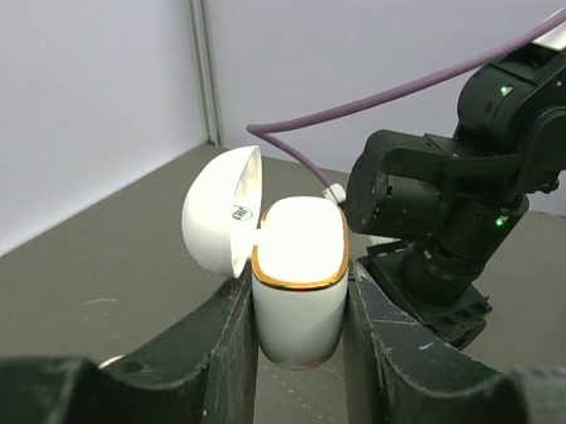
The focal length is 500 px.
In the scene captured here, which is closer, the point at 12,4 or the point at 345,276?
the point at 345,276

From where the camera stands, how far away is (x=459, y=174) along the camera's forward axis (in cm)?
31.6

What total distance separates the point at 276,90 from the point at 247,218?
82.5 cm

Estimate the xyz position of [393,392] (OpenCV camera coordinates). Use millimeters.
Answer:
(13, 21, 57)

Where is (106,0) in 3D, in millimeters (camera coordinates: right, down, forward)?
(-277, -333, 782)

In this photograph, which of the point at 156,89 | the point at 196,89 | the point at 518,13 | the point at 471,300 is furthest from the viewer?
the point at 196,89

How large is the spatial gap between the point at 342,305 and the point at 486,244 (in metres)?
0.263

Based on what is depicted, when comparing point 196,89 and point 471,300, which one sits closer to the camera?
point 471,300

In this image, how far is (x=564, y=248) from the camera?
627 mm

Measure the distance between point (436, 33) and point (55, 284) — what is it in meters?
0.636

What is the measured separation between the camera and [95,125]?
81.6 centimetres

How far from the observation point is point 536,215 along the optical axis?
0.700 metres

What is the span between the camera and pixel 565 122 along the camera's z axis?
285 millimetres

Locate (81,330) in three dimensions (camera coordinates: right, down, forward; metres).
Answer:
(-0.221, 0.131, 0.548)

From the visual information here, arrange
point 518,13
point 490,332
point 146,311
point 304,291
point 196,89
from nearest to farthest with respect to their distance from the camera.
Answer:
point 304,291 → point 490,332 → point 146,311 → point 518,13 → point 196,89

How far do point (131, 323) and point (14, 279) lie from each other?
198 millimetres

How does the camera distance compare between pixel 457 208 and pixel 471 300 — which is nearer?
pixel 457 208

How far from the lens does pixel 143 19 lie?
85.1 centimetres

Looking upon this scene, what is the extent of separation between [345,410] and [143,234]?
0.403 meters

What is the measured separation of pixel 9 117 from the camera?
692 millimetres

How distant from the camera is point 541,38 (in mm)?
313

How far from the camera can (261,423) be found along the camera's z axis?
433 millimetres

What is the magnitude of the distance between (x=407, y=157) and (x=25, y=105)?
605 mm
